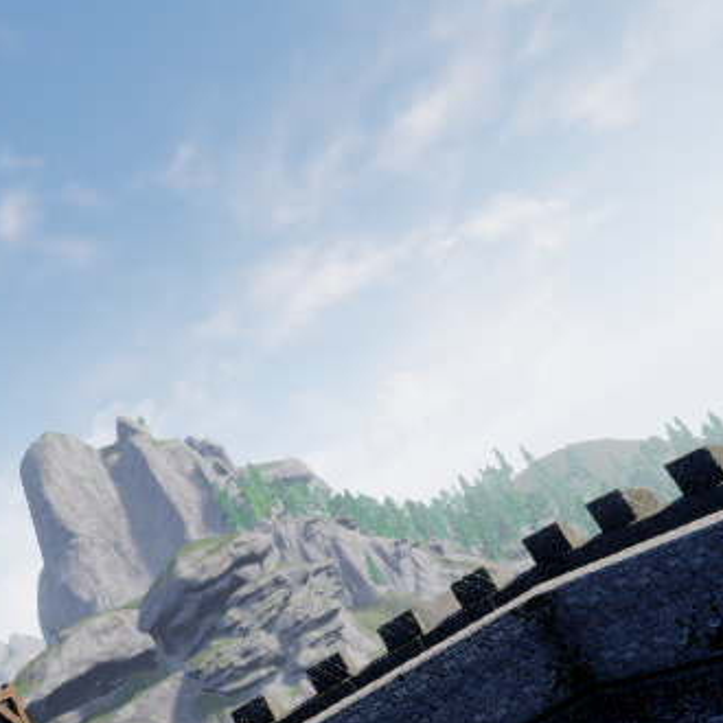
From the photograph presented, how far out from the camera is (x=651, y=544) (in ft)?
54.7

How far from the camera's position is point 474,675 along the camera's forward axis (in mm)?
18752

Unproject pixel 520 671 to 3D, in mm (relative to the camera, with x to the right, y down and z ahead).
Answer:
(4152, 8257, 18637)

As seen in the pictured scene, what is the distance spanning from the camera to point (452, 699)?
61.4 ft

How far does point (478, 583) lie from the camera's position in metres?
23.4

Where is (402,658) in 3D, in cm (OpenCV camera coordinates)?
(126, 980, 2291)

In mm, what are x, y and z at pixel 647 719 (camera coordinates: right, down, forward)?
(7091, 8994, 17717)

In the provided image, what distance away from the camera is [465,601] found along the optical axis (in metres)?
23.3

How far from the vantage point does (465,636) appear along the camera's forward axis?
19.0m

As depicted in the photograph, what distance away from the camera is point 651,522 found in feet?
67.2

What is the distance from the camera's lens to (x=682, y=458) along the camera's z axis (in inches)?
779

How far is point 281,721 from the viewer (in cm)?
2283
